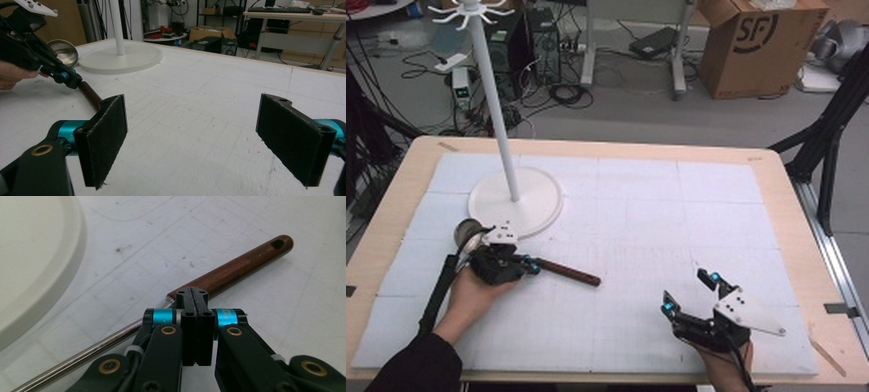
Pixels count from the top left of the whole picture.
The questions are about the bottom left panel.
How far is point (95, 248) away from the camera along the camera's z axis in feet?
0.453

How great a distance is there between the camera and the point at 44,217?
13.2cm

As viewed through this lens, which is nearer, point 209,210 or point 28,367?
point 28,367

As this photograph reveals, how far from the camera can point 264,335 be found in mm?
125

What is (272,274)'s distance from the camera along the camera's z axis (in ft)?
0.505

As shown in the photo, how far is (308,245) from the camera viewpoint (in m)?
0.182

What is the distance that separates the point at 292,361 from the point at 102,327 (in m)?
0.098

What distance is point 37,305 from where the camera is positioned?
102 millimetres

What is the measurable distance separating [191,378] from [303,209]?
0.786 ft

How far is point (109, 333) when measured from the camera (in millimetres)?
109

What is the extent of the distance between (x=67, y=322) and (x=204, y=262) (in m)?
0.108

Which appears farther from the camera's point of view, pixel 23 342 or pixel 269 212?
pixel 269 212

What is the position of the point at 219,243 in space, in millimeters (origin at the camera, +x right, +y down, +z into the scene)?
(43, -46, 162)

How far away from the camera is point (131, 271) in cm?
13.3

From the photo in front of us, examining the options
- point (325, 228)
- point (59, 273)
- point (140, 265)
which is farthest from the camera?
point (325, 228)

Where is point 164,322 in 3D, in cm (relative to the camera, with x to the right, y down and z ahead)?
(-0.4, 1.3, 8.0)

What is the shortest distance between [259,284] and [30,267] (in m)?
0.166

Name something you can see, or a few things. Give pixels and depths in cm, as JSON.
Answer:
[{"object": "steel shaft", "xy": [81, 355], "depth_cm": 10.1}, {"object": "handle", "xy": [245, 265], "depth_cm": 13.7}]
